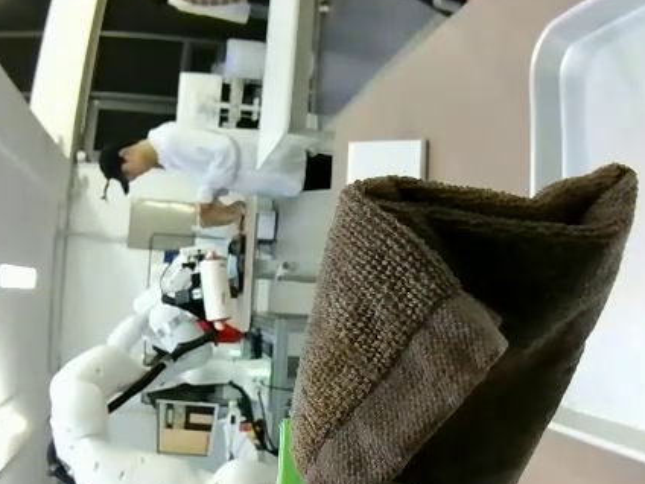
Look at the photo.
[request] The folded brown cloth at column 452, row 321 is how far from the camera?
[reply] It's about 9 cm away.
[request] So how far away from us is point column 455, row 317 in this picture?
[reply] 9 cm.
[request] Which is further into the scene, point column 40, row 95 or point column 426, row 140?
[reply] Point column 40, row 95, by depth.
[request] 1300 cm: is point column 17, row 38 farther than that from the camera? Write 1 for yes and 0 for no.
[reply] 0
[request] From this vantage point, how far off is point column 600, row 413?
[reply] Close to 39 cm.
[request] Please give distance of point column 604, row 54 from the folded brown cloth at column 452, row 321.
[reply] I'd say 43 cm.
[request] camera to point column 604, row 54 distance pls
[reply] Estimated at 42 cm.
